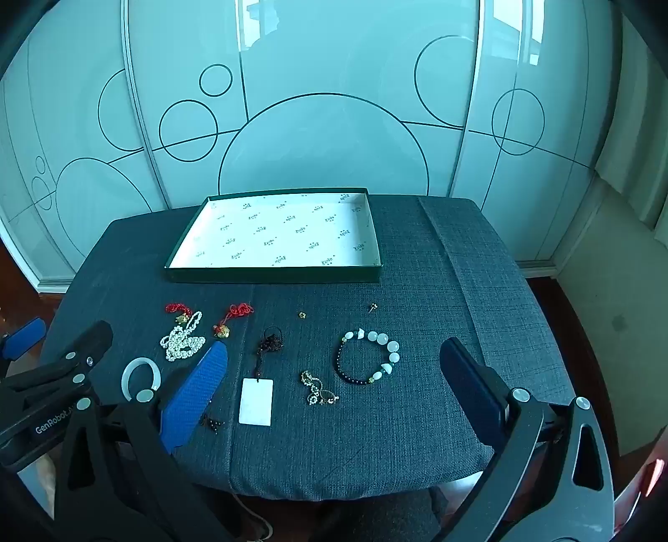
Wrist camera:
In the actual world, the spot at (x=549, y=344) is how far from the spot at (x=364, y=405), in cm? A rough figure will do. about 30cm
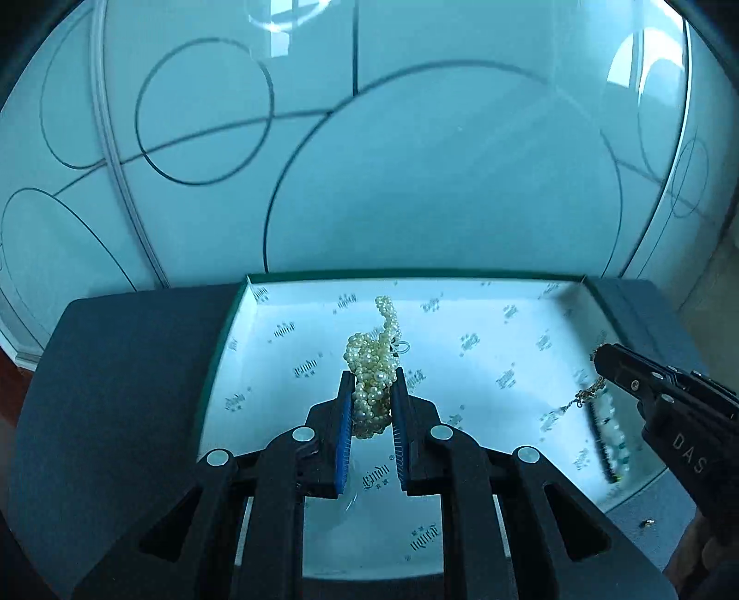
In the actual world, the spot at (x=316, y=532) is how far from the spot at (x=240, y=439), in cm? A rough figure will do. about 8cm
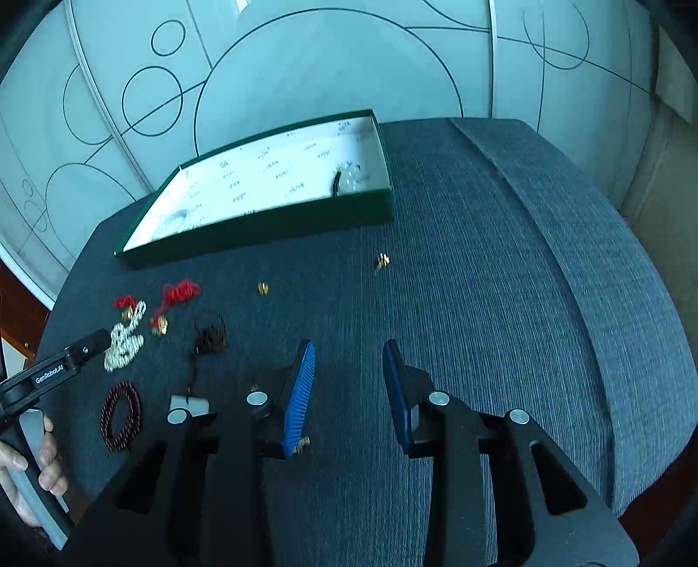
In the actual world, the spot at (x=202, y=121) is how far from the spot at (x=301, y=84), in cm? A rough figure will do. about 19cm
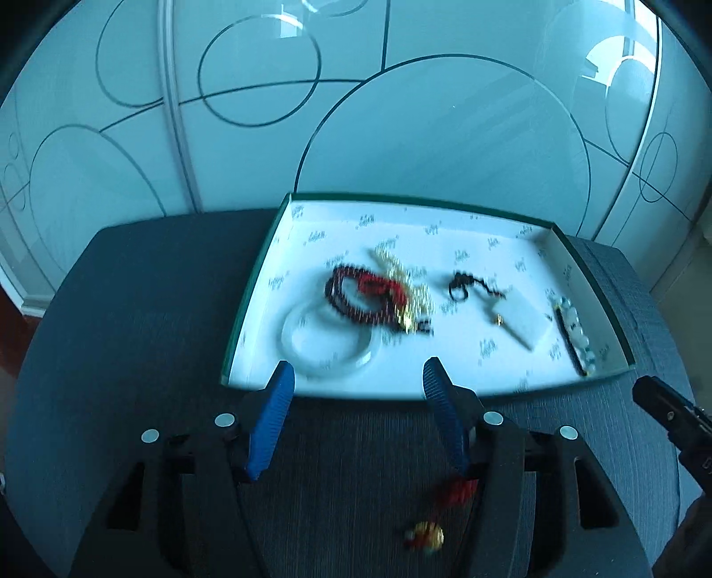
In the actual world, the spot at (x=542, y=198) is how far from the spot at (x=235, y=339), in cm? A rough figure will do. about 45cm
